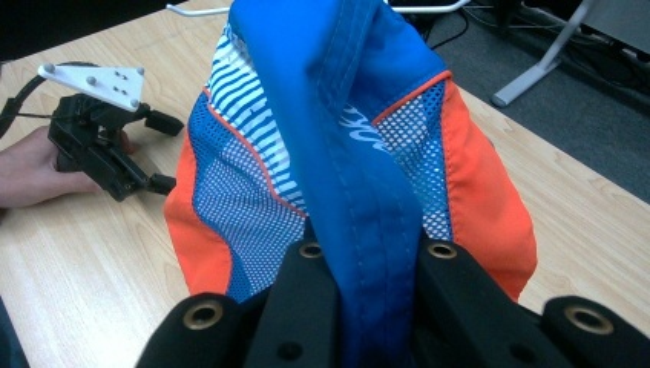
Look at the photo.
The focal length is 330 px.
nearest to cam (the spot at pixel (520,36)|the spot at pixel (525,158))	The spot at pixel (525,158)
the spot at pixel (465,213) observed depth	3.9 in
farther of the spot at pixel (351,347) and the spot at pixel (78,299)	The spot at pixel (78,299)
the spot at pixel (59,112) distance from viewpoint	12.0 in
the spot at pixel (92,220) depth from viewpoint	14.0 in
